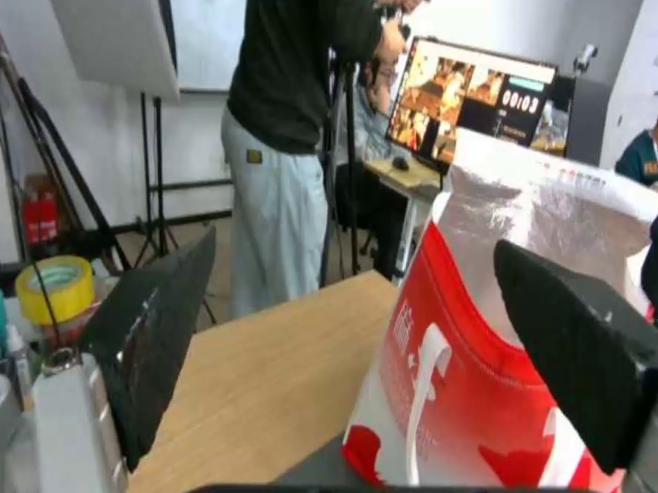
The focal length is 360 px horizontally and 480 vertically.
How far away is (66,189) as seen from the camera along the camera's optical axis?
2084 mm

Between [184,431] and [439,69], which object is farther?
[439,69]

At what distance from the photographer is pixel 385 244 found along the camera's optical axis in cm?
197.6

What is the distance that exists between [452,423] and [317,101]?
3.110 feet

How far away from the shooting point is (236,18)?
8.120ft

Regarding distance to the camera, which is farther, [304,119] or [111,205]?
[111,205]

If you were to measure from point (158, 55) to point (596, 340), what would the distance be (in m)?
1.583

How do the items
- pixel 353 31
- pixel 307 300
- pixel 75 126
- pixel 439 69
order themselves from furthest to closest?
pixel 75 126 → pixel 439 69 → pixel 353 31 → pixel 307 300

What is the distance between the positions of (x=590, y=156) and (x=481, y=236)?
6.051ft

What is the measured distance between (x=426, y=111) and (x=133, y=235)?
2.129 m

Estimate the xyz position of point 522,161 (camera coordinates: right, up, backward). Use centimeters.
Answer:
(29.1, 9.6, -54.4)

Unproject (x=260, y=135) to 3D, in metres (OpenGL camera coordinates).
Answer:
(-0.215, 0.262, -1.127)

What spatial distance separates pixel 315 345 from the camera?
0.683m

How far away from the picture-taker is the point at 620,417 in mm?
78

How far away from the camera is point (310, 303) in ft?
2.594

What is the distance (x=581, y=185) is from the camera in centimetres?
50.8

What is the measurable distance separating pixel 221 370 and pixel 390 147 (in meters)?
1.715

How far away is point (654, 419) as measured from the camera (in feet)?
0.239

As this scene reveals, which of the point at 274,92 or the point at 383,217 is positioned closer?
the point at 274,92

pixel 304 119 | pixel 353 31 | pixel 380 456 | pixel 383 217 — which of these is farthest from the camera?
pixel 383 217

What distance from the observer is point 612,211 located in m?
0.466

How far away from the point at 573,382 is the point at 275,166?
109.6 centimetres

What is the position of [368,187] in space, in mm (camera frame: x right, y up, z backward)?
(210, 236, -1932)
